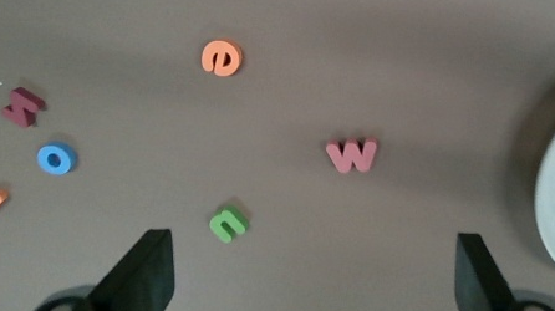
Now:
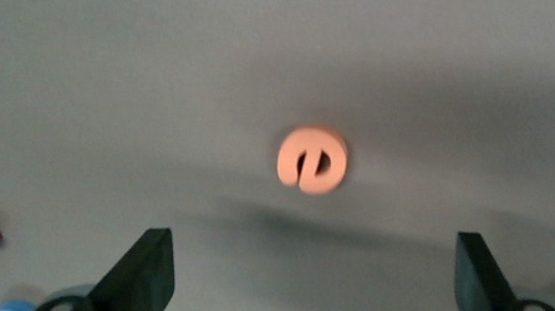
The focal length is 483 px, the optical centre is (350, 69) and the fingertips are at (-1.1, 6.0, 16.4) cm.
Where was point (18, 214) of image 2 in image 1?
[54, 90]
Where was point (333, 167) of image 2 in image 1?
[232, 62]
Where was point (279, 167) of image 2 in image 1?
[202, 60]
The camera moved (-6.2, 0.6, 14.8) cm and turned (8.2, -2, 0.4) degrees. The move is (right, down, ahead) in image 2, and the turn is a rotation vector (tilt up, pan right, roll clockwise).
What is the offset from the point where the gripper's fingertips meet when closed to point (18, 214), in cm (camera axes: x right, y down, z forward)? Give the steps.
Same point in image 1: (54, 90)
Lens distortion: small
With the camera's turn undone = (54, 90) rotated by (-8.2, 2, -0.4) degrees = (72, 161)
Disparity in x = 72 - 18 = 54 px
Pixels from centre = 72 - 350 = -278 px
Depth = (focal length * move right - pixels from centre * move ahead) / disparity = (483 * (-6.2) - (-278) * 14.8) / 54 = (-2994.6 - (-4114.4)) / 54 = 1119.8 / 54 = 20.7 cm
Right of the camera ≈ -14.4 cm
Down from the camera ≈ 6.3 cm
Offset = (right, down, depth) - fingertips = (-14.4, 6.3, 20.7) - (-1.1, 6.0, 16.4) = (-13.3, 0.3, 4.3) cm
Would closing now pinch that exact spot? no
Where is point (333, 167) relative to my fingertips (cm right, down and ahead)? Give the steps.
Same point in image 1: (232, 62)
Lens distortion: small
With the camera's turn undone = (232, 62) rotated by (-8.2, 2, -0.4) degrees = (249, 132)
Disparity in x = 249 - 333 = -84 px
Pixels from centre = 249 - 350 = -101 px
Depth = (focal length * move right - pixels from centre * move ahead) / disparity = (483 * (-6.2) - (-101) * 14.8) / (-84) = (-2994.6 - (-1494.8)) / (-84) = -1499.8 / (-84) = 17.9 cm
Right of the camera = (x - centre x) * depth / focal length = (333 - 350) * 17.9 / 483 = -0.6 cm
Down from the camera = (y - centre y) * depth / focal length = (167 - 69) * 17.9 / 483 = 3.6 cm
Offset = (right, down, depth) - fingertips = (-0.6, 3.6, 17.9) - (-1.1, 6.0, 16.4) = (0.5, -2.4, 1.5) cm
Would closing now pinch that exact spot? no
